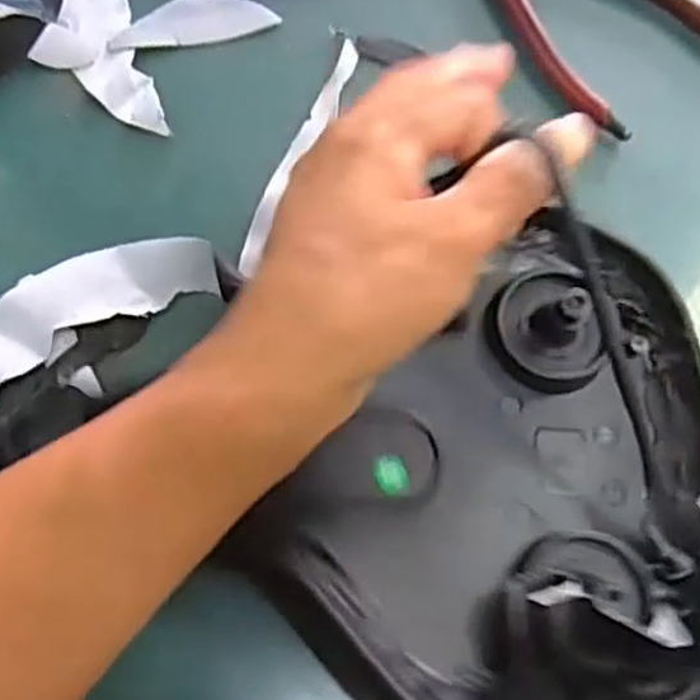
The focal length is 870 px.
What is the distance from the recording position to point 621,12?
0.414 m

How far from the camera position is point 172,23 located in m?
0.387

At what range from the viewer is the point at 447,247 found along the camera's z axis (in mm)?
228

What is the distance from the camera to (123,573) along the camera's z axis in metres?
0.228

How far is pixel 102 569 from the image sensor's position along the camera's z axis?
222 mm

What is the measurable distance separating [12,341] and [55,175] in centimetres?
7.7

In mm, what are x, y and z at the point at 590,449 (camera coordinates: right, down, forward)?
(79, 33, 312)

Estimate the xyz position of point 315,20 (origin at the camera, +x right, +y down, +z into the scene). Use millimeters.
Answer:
(-18, -151, 394)

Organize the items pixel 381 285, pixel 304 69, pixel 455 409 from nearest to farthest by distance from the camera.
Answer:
1. pixel 381 285
2. pixel 455 409
3. pixel 304 69

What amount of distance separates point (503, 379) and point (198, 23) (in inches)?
8.50

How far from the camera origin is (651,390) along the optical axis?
324mm

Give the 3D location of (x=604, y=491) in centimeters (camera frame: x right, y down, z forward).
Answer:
(8.2, 4.7, 30.7)

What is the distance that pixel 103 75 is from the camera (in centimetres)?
37.5

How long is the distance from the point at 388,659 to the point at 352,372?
0.095 meters

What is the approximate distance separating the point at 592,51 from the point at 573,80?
0.104 feet

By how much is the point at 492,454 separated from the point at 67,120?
0.748 feet

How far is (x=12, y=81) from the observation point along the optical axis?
1.210 ft

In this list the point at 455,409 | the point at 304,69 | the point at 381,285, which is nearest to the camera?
the point at 381,285

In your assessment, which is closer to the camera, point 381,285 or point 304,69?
point 381,285

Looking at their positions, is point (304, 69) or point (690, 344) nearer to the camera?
point (690, 344)

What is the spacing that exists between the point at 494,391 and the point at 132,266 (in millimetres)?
152

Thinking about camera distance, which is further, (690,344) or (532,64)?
(532,64)

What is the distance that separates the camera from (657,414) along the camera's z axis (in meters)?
0.322
